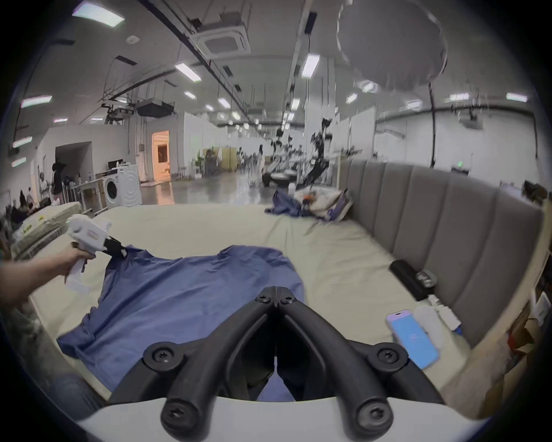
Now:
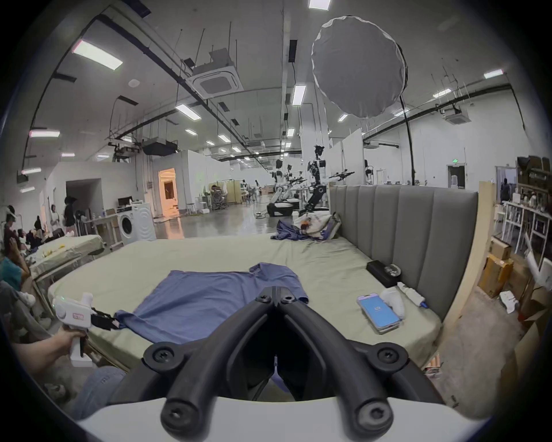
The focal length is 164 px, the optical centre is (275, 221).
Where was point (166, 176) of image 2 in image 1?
[159, 139]
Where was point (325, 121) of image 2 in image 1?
[333, 98]
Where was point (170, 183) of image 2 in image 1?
[164, 146]
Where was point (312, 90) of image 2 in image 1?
[324, 64]
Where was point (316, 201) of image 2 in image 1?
[316, 176]
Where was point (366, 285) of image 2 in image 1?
[393, 295]
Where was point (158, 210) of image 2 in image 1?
[149, 173]
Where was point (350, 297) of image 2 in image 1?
[376, 314]
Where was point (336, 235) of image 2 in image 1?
[346, 217]
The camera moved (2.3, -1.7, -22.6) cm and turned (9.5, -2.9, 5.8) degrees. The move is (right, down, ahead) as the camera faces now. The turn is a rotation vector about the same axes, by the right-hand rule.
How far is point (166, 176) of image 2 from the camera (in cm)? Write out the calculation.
In image 1: (159, 139)
Lens distortion: too large to triangulate
Depth by eye ≈ 653.6 cm
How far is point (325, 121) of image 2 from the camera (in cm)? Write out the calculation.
In image 1: (333, 98)
Lens distortion: too large to triangulate
Depth by eye ≈ 561.8 cm
